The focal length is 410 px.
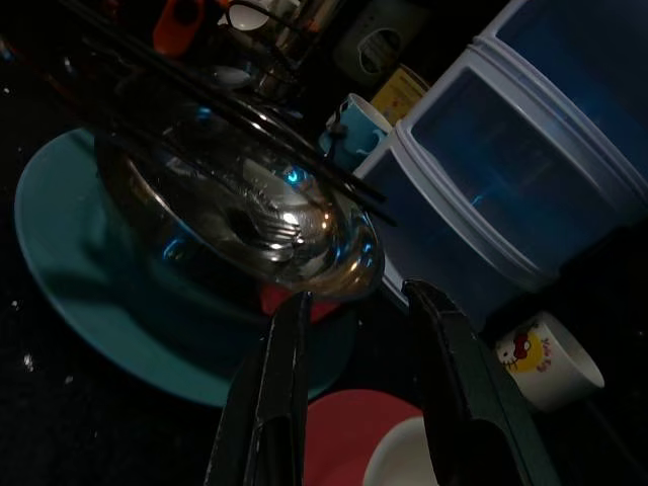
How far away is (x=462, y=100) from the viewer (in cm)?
37.3

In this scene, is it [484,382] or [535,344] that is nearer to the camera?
[484,382]

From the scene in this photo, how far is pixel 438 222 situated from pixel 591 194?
12.9cm

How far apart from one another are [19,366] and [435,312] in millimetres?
181

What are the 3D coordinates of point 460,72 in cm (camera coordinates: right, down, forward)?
(12.2, -14.7, 36.6)

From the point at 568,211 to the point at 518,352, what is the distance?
0.139 m

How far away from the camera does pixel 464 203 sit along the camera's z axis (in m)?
0.352

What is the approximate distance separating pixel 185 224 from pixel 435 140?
301 mm

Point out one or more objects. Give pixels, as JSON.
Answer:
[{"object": "white container", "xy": [528, 153]}]

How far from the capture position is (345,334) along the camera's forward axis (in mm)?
314

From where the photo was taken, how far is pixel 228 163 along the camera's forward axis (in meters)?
0.258

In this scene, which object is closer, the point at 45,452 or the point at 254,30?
the point at 45,452

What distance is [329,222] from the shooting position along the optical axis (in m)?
0.272

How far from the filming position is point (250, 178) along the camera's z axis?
0.867ft

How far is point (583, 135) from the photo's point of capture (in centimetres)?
31.7

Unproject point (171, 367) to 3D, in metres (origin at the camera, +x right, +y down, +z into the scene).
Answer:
(-0.075, 0.064, 0.199)

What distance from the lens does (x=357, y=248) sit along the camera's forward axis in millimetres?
252

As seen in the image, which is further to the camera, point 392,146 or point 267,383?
point 392,146
